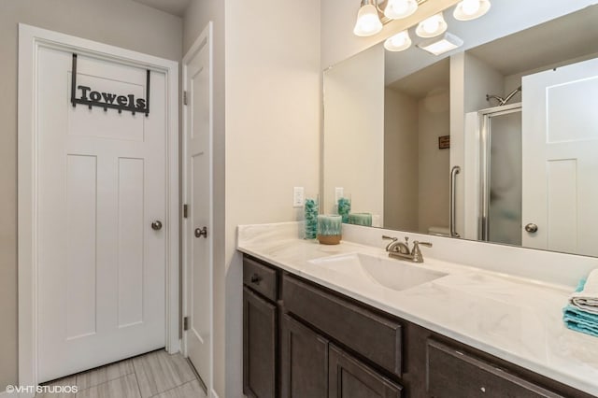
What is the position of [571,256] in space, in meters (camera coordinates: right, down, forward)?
(0.84, 0.18, 0.88)

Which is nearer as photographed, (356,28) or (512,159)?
(512,159)

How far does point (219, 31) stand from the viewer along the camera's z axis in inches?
60.1

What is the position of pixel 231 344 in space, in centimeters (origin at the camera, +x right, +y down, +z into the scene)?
(-36, 77, 152)

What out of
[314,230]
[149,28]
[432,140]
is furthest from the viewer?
[149,28]

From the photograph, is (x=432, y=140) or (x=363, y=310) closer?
(x=363, y=310)

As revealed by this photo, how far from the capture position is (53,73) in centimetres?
177

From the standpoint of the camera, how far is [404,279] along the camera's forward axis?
114 centimetres

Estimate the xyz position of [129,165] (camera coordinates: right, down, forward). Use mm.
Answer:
(-1192, -233, 2016)

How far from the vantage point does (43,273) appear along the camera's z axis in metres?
1.75

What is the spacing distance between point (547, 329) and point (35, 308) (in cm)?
237

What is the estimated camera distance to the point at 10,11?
1.60 metres

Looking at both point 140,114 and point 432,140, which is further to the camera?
point 140,114

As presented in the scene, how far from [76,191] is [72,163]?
0.18 m

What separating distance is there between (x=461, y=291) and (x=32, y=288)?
7.24 ft

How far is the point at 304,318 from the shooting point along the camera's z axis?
3.49ft

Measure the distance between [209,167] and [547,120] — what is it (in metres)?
1.52

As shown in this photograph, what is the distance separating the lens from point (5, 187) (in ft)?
5.23

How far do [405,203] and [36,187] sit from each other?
6.92ft

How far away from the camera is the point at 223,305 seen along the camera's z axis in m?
1.51

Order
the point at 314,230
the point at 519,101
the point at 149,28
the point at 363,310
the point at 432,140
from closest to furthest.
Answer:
the point at 363,310, the point at 519,101, the point at 432,140, the point at 314,230, the point at 149,28

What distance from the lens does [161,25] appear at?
2.05 metres

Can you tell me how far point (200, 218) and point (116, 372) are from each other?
1182 millimetres
